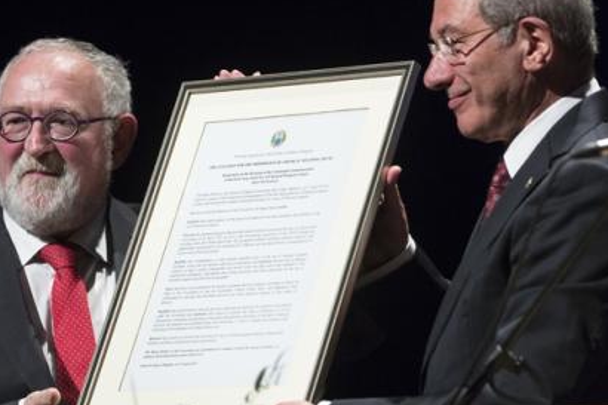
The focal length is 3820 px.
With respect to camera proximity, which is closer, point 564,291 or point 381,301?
point 564,291

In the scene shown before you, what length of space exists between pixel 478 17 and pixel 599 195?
0.83 meters

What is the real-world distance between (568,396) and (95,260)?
98.5 inches

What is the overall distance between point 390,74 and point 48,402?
99cm

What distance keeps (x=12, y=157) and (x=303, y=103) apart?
111cm

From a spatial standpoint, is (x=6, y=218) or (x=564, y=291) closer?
(x=564, y=291)

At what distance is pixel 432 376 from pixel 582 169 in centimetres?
52

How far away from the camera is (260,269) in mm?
7737

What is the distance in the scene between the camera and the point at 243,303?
7.68m

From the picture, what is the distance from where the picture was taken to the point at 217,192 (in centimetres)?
809

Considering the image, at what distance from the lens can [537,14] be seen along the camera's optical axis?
7.73 meters

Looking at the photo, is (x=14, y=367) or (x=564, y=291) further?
(x=14, y=367)

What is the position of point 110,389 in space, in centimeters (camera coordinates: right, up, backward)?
(-39, -38, -777)

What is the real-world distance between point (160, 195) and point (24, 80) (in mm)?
981

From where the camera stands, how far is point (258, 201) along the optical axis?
26.1 feet

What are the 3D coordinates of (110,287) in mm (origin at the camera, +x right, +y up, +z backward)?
(-451, -197, -8900)

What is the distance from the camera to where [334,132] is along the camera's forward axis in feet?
26.1

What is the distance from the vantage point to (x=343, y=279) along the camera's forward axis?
7431 mm

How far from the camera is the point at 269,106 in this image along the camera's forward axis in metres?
8.26

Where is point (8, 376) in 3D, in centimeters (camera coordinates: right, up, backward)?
(-66, -39, -849)

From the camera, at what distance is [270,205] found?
7906mm
